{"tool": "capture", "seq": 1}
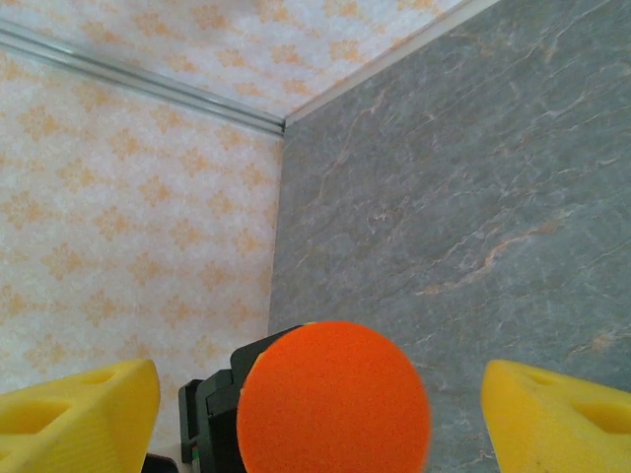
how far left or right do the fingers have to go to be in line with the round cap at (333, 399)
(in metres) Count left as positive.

-0.003

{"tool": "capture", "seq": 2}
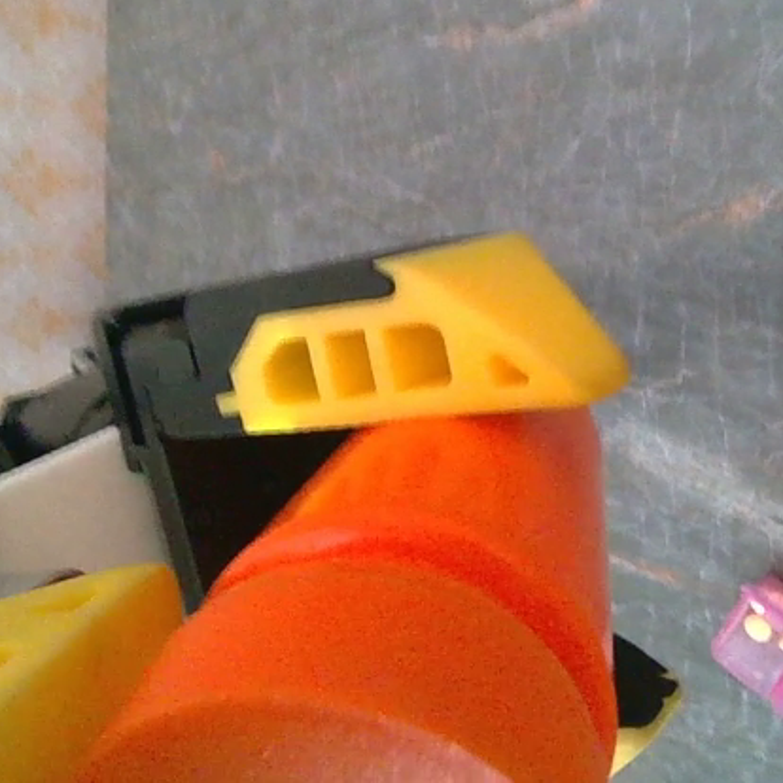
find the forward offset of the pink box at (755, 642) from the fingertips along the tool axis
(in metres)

0.141

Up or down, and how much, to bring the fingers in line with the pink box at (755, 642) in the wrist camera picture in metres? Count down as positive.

+0.172

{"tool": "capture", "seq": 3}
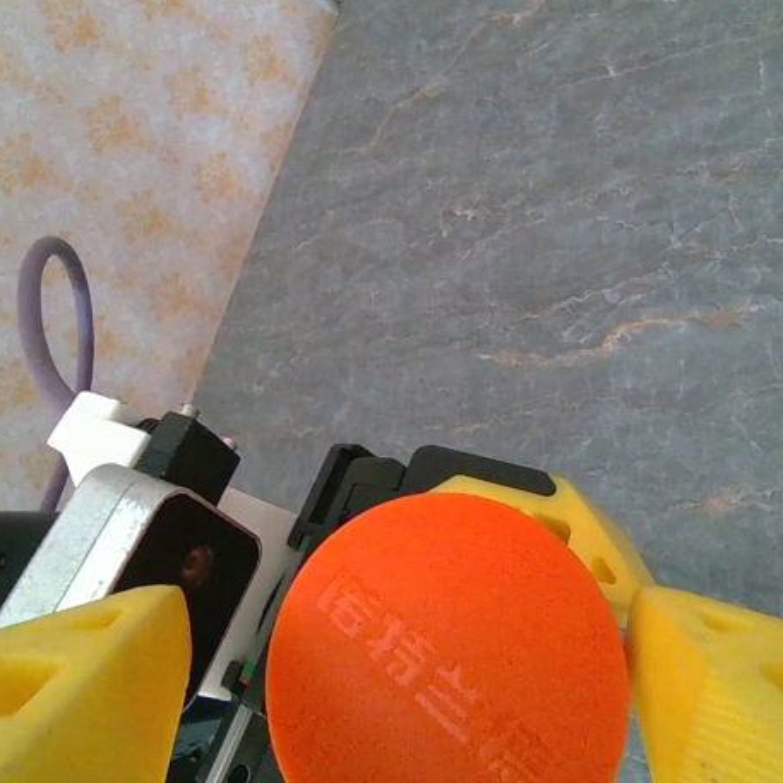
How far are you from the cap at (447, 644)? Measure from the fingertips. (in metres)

0.006

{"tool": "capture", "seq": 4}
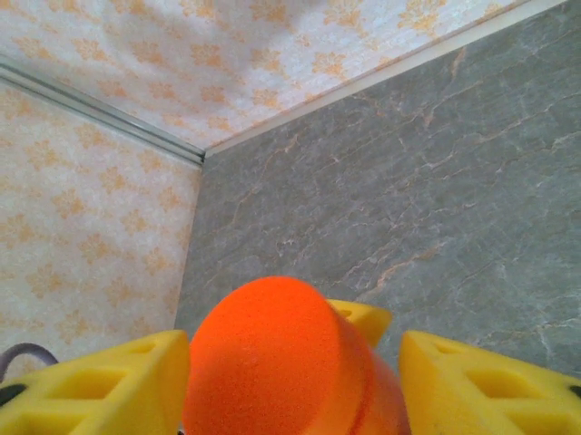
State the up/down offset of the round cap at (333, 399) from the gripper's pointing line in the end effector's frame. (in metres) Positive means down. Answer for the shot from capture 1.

+0.010

